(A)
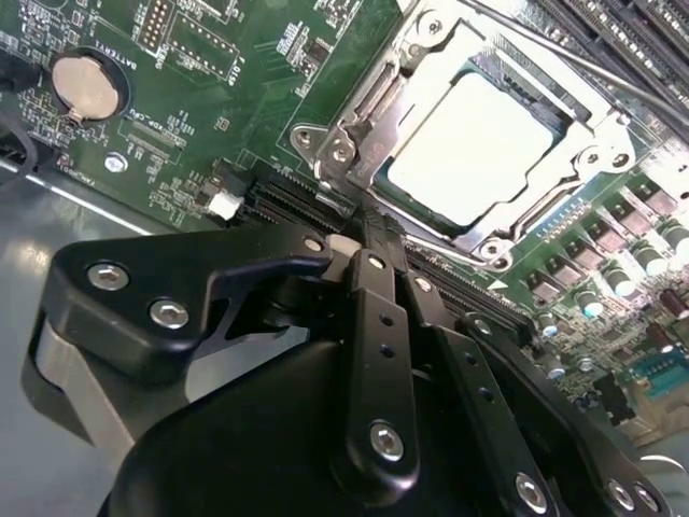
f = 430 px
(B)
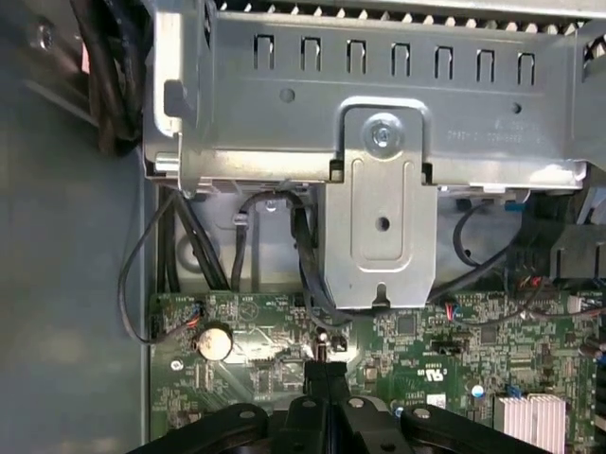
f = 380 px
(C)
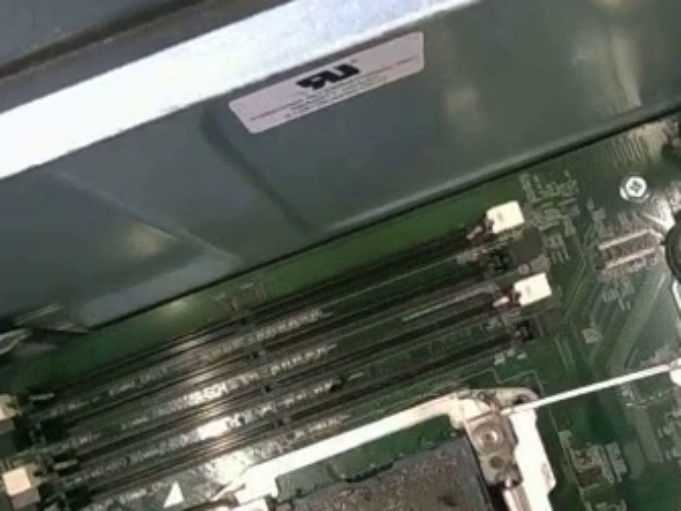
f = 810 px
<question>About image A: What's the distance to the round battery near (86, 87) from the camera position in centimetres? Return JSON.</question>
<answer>{"value_cm": 13.2}</answer>
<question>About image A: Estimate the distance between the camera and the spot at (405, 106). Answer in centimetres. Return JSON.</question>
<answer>{"value_cm": 13.1}</answer>
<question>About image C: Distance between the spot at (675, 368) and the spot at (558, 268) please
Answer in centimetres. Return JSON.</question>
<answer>{"value_cm": 4.4}</answer>
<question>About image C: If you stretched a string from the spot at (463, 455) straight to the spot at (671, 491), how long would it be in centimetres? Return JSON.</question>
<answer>{"value_cm": 6.0}</answer>
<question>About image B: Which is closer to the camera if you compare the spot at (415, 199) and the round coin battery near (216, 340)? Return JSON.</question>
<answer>{"value": "spot at (415, 199)"}</answer>
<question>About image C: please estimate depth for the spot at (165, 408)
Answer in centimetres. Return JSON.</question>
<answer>{"value_cm": 23.3}</answer>
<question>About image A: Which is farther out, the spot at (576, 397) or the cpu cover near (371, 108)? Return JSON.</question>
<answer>{"value": "spot at (576, 397)"}</answer>
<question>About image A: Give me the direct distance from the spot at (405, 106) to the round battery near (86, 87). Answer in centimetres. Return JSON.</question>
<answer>{"value_cm": 10.0}</answer>
